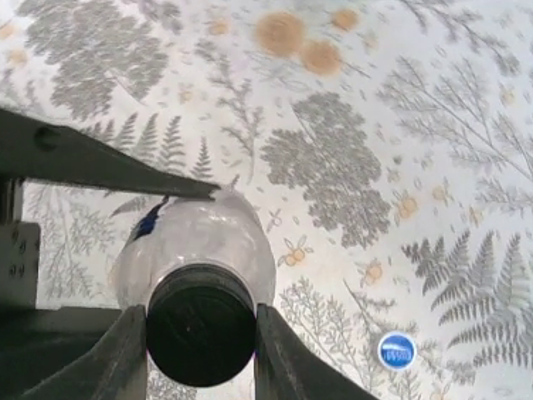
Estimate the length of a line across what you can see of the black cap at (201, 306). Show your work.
Physical span ≈ 3.2 cm
Edges: (201, 264), (201, 386)
Apparent span = 386 - 264 = 122 px
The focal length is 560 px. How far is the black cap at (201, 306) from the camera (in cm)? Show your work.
Depth = focal length * physical span / apparent span = 560 * 3.2 / 122 = 14.7 cm
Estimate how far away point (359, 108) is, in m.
0.45
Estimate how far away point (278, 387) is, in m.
0.09
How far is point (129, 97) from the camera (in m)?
0.48
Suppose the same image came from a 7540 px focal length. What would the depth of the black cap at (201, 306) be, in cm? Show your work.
Depth = focal length * physical span / apparent span = 7540 * 3.2 / 122 = 197.8 cm
